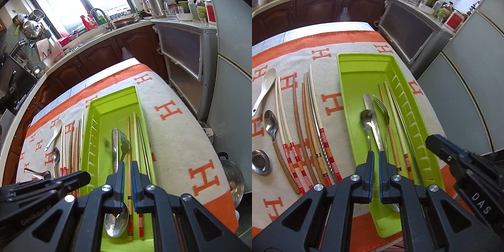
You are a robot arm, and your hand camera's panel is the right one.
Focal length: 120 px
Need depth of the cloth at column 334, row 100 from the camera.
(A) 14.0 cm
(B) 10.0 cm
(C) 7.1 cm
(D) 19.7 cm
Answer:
D
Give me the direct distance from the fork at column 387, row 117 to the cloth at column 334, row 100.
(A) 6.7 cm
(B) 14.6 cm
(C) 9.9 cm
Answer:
C
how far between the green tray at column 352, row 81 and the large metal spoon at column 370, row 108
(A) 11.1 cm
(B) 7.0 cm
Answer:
B
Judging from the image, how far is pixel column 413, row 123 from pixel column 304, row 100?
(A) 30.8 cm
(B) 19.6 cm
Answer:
B
